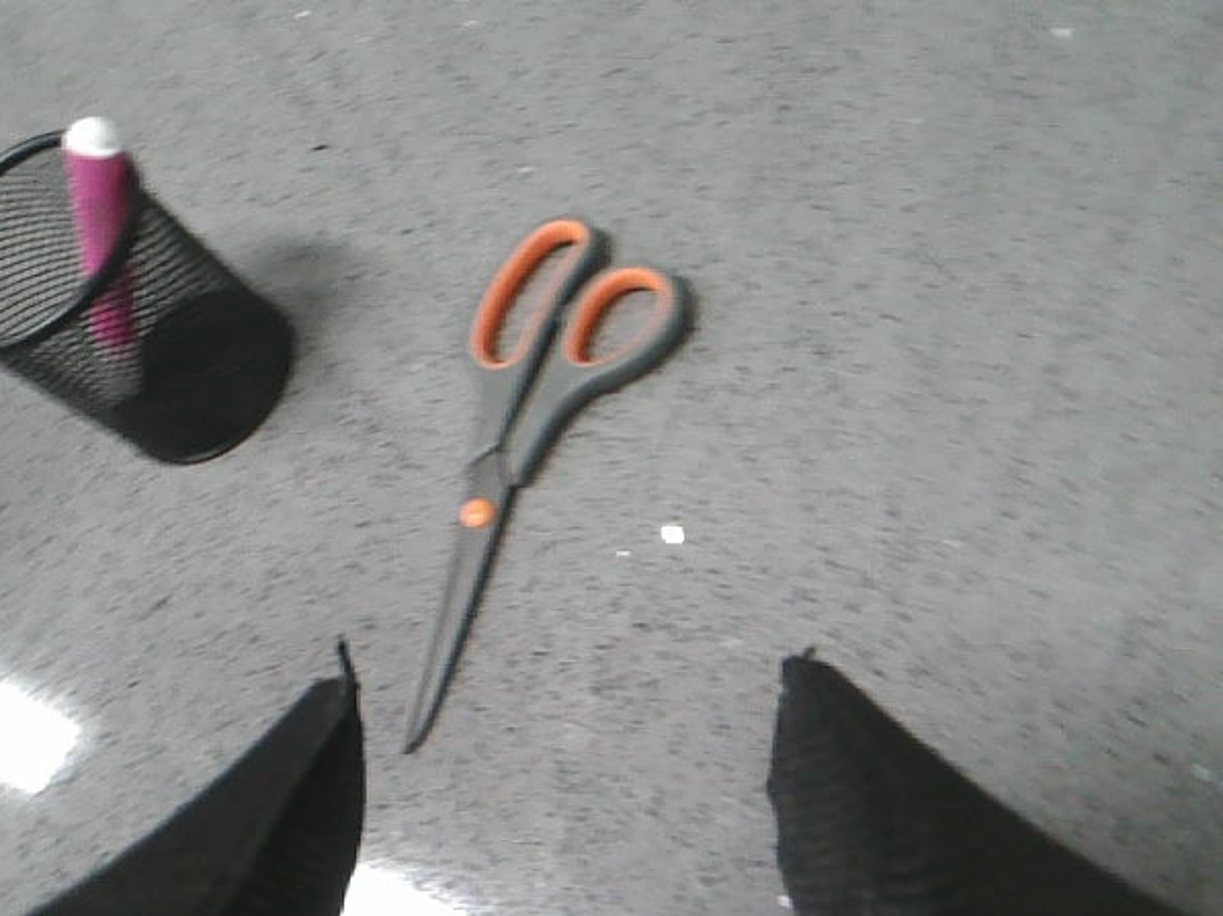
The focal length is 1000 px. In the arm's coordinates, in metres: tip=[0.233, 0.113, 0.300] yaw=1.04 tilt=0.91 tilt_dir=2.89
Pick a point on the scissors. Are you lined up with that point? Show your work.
Scissors: pixel (537, 384)
Going straight down, the gripper lands at: (815, 899)
Error right in the picture ≈ -0.069 m
Error up in the picture ≈ 0.168 m
Picture right, in the arm's axes = (cos(yaw), sin(yaw)) = (cos(1.04), sin(1.04)) = (0.506, 0.862)
Picture up, in the arm's axes = (-sin(yaw), cos(yaw)) = (-0.862, 0.506)
Move = error right × picture right + error up × picture up = -0.069 × (0.506, 0.862) + 0.168 × (-0.862, 0.506) = (-0.180, 0.026) m
Goal = tip + move = (0.233, 0.113) + (-0.180, 0.026) = (0.053, 0.139) m
Distance to move = √((-0.180)² + 0.026²) = 0.182 m
Lined up (within 0.02 m)? 0.182 ≥ 0.02, so no
